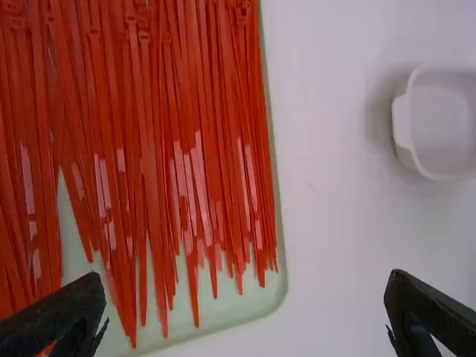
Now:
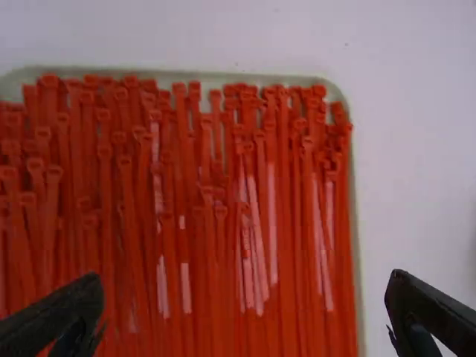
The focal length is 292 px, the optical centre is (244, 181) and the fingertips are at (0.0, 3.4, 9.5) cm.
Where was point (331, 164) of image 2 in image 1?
[241, 11]
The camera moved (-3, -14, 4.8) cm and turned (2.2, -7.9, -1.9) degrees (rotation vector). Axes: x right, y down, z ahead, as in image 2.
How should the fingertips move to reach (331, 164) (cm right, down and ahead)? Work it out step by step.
Same point in image 1: (241, 11)
Lens distortion: small
Corrected for the turn = (241, 11) rotated by (-2.2, 7.9, 1.9) degrees = (287, 25)
Shift in y = 25 − 164 = -139 px
Pixels from centre = 25 − 181 = -156 px
Depth = (focal length × move down − pixels from centre × move ahead) ÷ shift = (292 × (-14) − (-156) × 4.8) ÷ (-139) = (-4088 − (-748.8)) ÷ (-139) = -3339.2 ÷ (-139) = 24.0 cm
Right of the camera = (x − centre x) × depth ÷ focal length = (331 − 244) × 24.0 ÷ 292 = 7.2 cm
Down from the camera = (y − centre y) × depth ÷ focal length = (164 − 181) × 24.0 ÷ 292 = -1.4 cm
Offset = (right, down, depth) − fingertips = (7.2, -1.4, 24.0) − (0.0, 3.4, 9.5) = (7.2, -4.8, 14.5) cm
Between the fingers? no
